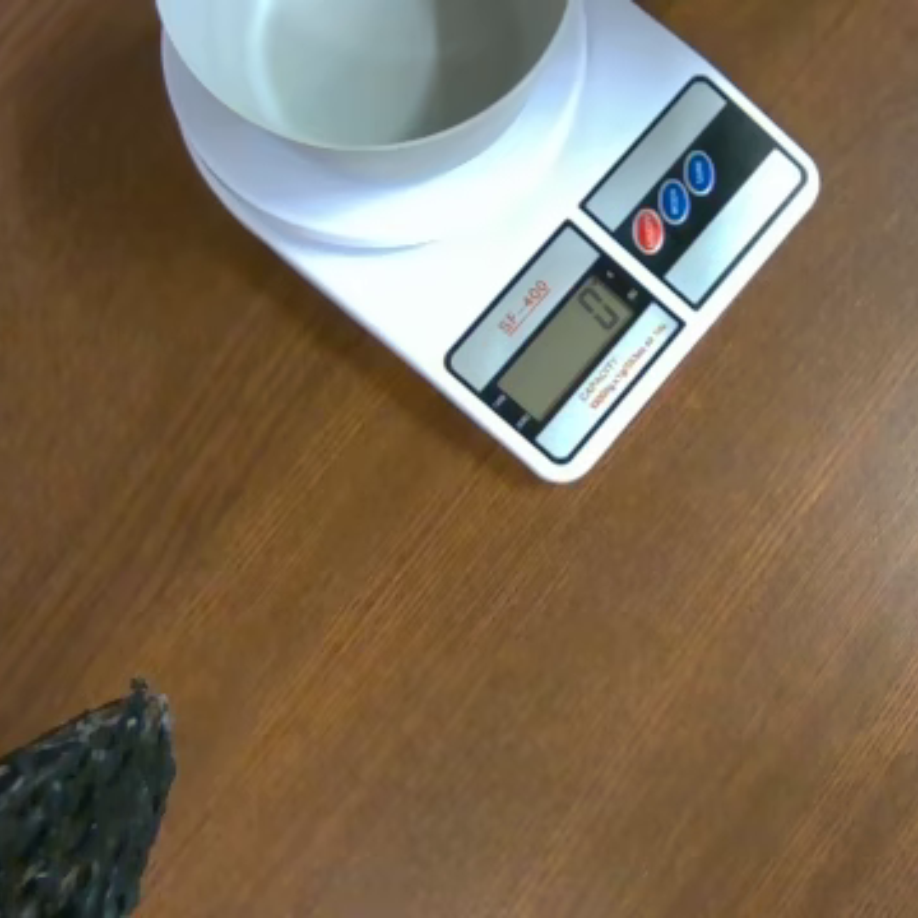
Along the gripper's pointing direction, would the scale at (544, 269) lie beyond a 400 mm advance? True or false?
false
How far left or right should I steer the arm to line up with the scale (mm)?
9 mm to the left
